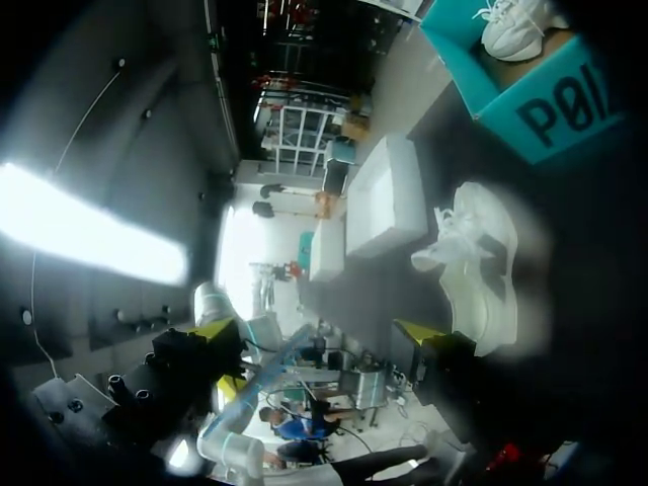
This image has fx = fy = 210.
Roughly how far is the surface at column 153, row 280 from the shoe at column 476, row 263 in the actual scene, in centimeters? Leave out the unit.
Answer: 375
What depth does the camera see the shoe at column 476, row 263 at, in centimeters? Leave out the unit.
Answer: 23
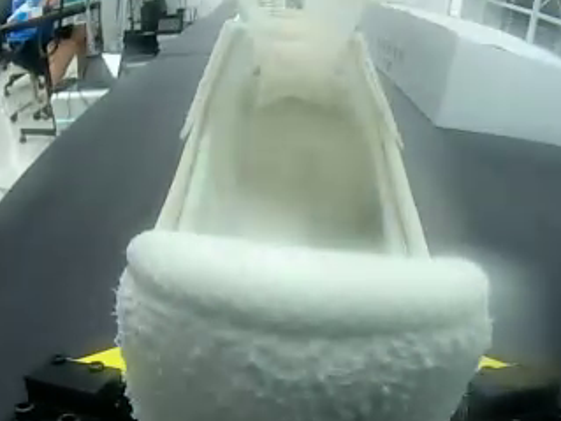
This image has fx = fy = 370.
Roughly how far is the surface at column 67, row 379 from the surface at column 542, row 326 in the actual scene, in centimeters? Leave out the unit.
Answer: 21
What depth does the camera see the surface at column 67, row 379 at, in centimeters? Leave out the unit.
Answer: 7
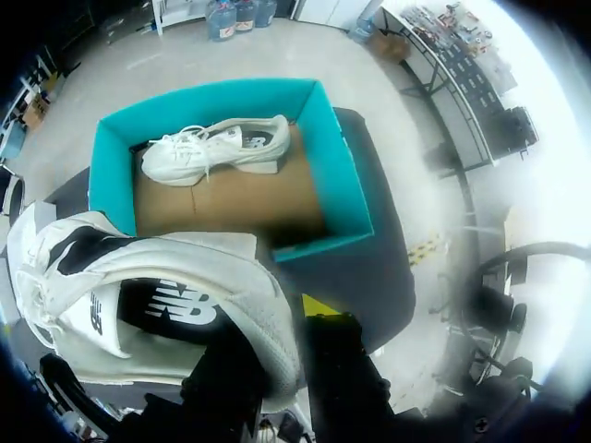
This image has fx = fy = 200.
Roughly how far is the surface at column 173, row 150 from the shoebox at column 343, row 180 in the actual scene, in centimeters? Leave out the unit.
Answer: 29
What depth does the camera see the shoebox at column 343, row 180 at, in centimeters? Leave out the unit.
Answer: 30
